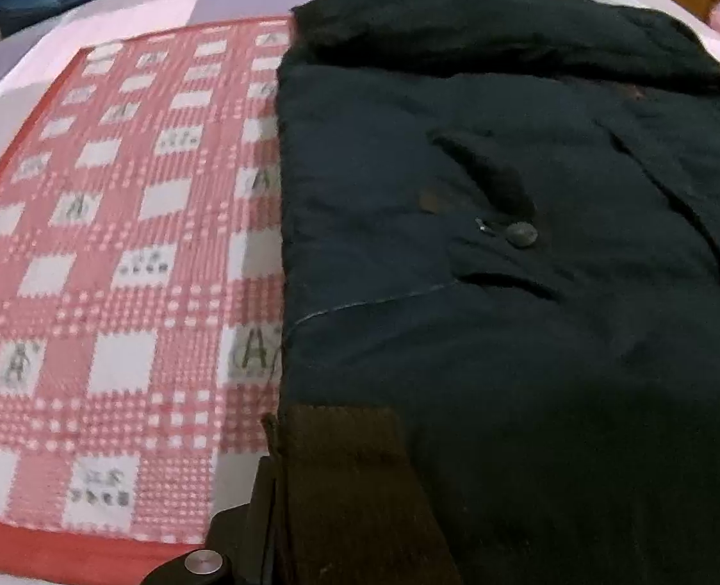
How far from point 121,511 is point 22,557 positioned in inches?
2.47

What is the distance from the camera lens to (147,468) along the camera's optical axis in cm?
15.1

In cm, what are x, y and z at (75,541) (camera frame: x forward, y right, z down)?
(12.2, -12.2, 10.8)

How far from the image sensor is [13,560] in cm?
10.6

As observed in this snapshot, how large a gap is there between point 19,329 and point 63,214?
103 millimetres

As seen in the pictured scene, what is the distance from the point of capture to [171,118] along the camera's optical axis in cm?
32.2

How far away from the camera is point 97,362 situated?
0.182 meters

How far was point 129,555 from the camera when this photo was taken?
4.89 inches

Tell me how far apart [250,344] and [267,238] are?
7.4 cm

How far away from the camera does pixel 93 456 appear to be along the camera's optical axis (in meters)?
0.150

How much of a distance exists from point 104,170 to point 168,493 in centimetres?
26.3

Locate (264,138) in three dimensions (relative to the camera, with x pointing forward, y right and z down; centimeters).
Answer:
(30.5, -7.3, -12.5)

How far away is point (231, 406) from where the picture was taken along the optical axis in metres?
0.176

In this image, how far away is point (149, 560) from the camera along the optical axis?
4.90 inches

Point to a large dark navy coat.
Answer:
[531, 293]
